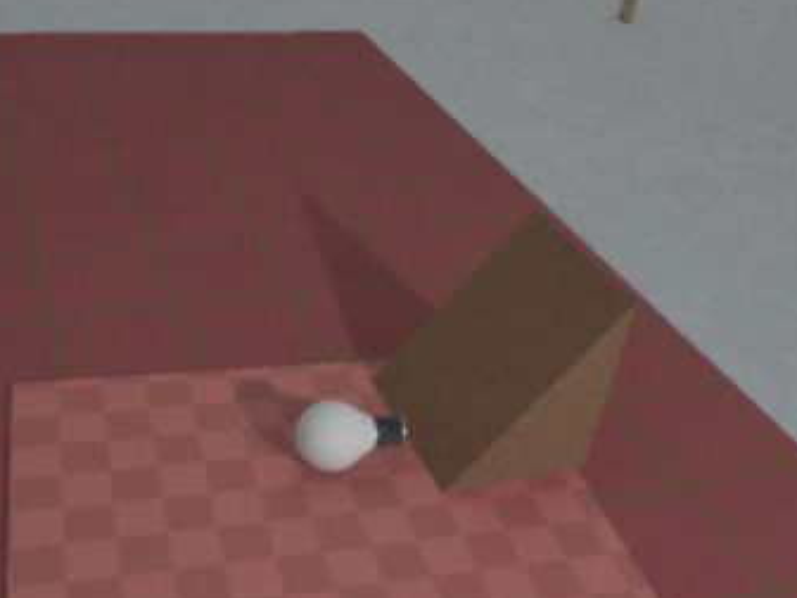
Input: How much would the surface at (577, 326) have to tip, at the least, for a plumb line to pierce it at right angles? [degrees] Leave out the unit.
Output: 51
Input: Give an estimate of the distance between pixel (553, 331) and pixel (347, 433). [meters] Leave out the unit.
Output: 0.085
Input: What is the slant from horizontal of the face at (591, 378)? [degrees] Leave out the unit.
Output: 90
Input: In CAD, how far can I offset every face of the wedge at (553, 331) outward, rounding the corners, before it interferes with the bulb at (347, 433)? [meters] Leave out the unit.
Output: 0.011
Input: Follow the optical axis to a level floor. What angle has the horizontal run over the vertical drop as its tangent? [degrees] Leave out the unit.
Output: 58
